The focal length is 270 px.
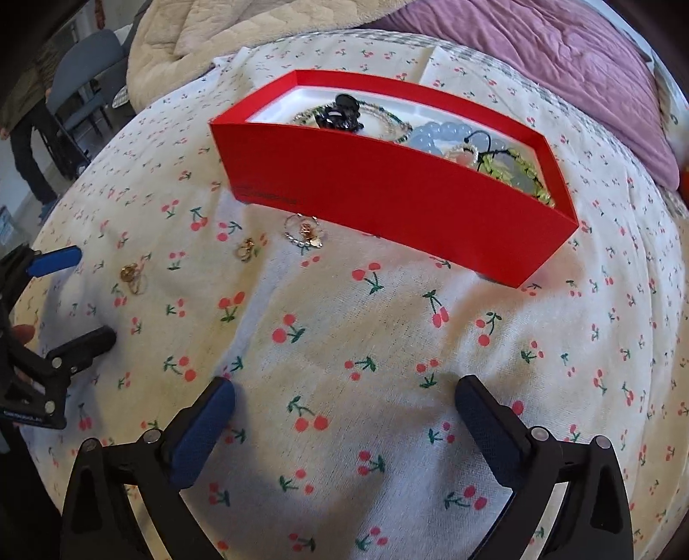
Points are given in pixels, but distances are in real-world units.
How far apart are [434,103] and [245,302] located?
0.540 feet

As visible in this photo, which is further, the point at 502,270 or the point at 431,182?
the point at 502,270

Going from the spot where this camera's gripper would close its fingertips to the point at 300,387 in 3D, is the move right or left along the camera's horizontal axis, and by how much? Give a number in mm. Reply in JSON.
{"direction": "left", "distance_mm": 20}

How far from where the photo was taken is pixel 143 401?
0.318ft

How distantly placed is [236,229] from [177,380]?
87 mm

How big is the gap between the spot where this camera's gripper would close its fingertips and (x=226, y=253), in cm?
9.1

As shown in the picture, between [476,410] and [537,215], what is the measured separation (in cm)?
8.0

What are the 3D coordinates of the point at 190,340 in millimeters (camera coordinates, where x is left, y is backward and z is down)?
(75, -112, 18)

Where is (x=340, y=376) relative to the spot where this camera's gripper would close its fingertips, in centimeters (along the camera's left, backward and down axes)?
(0.3, 2.4, -0.6)

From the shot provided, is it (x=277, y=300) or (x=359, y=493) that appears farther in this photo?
(x=277, y=300)

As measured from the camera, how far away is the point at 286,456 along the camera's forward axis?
0.092 meters

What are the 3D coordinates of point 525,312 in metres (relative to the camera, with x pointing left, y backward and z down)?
(-0.092, -0.113, 0.005)

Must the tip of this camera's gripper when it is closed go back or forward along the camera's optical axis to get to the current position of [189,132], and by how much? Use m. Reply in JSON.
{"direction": "forward", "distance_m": 0.060}

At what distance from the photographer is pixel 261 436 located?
9.5 centimetres

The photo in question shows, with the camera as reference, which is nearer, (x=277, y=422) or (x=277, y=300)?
(x=277, y=422)

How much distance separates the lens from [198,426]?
7.2 centimetres

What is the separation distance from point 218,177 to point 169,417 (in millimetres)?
150

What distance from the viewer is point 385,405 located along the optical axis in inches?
3.93

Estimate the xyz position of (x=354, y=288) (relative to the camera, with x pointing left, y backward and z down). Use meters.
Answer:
(-0.004, -0.120, -0.007)

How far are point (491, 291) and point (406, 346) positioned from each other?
0.182 feet

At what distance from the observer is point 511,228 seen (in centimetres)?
9.4

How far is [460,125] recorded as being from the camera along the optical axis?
12.2 centimetres

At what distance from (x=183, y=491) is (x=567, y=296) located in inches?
8.78

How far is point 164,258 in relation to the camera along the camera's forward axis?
0.427 feet

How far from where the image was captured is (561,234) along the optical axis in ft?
0.270
